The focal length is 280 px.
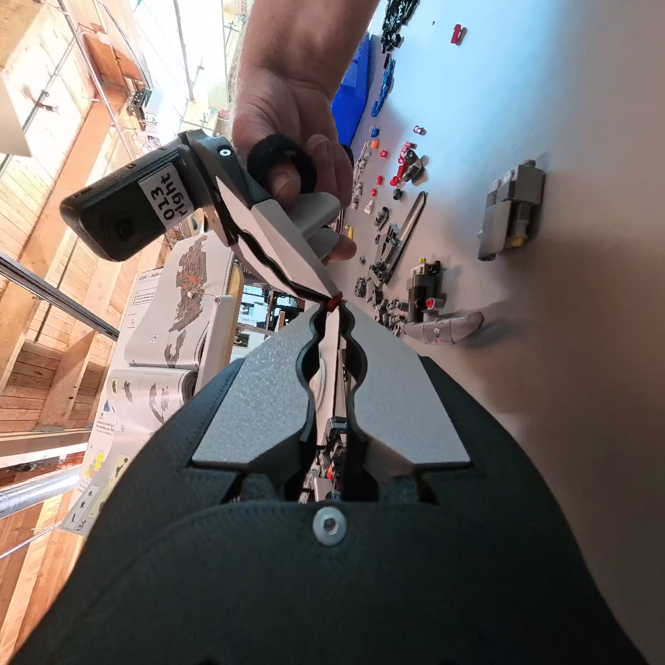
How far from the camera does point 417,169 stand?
0.795 ft

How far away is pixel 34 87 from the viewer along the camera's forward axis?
2811mm

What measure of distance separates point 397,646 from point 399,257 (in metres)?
0.25

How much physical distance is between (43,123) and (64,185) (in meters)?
0.59

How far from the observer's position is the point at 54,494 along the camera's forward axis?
289.6 cm

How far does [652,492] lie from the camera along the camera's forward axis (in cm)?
7.8

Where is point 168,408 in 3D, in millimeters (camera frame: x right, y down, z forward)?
(-220, 102, 375)

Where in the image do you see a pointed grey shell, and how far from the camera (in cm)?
[442, 329], 15.7 cm

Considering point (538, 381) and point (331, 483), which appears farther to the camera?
point (331, 483)

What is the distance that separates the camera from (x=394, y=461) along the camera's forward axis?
65mm

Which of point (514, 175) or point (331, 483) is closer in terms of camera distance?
point (514, 175)

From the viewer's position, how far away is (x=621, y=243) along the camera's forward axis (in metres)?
0.09

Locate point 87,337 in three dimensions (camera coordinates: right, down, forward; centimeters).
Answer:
(-353.9, 6.7, 402.3)

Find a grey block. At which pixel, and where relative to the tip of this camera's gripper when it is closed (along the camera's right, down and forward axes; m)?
[511,212], offset (0.082, -0.040, -0.023)

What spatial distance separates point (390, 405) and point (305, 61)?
0.26 metres

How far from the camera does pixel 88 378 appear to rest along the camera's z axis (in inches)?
179.27

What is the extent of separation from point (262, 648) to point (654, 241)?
0.14 m

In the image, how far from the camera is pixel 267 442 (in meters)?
0.07

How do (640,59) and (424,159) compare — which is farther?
(424,159)

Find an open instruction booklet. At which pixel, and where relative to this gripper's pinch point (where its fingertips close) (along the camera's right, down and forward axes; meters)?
(162, 324), offset (-0.277, 0.002, 0.302)
